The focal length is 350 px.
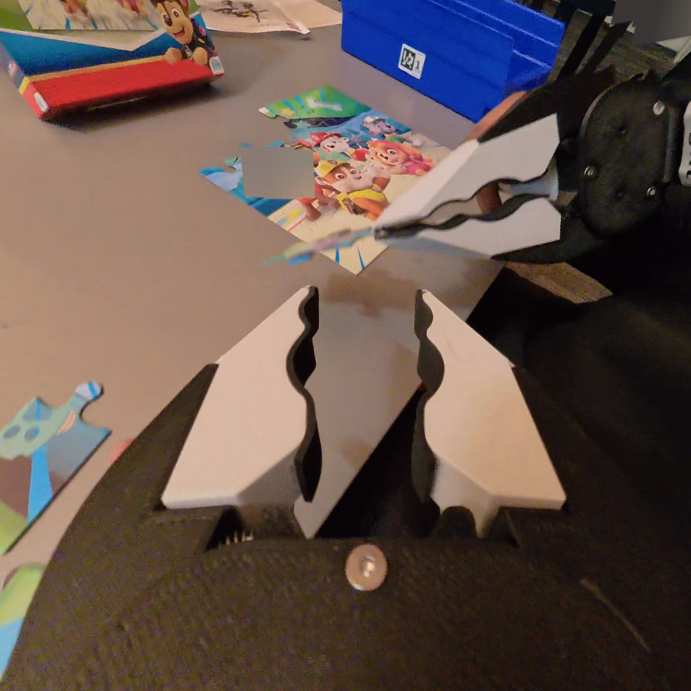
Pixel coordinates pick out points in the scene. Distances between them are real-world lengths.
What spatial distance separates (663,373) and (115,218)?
379 millimetres

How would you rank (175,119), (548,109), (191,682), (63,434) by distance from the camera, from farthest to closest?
(175,119) → (63,434) → (548,109) → (191,682)

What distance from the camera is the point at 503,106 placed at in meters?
0.188

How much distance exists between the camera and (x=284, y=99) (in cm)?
42.0

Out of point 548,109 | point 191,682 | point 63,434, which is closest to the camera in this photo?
point 191,682

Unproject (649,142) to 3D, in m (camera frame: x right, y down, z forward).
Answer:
(0.155, -0.104, 0.160)

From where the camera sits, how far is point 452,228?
0.569ft

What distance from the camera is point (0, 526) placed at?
167 millimetres

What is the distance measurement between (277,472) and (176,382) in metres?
0.165

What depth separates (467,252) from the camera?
0.182 m

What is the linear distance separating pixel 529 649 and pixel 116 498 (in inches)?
2.71

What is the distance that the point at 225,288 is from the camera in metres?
0.253

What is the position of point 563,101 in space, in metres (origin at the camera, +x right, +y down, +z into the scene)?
(0.105, -0.118, 0.154)

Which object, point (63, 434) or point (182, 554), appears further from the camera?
point (63, 434)

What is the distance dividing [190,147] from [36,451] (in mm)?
286

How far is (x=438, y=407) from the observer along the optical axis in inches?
3.18

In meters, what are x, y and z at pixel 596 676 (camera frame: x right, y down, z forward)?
(0.030, 0.039, 0.040)

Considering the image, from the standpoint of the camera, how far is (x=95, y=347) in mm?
217

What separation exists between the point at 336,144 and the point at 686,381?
37.7 cm

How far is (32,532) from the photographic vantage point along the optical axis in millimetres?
168

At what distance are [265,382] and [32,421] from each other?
171 millimetres

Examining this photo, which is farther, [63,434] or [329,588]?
[63,434]

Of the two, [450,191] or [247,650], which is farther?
[450,191]
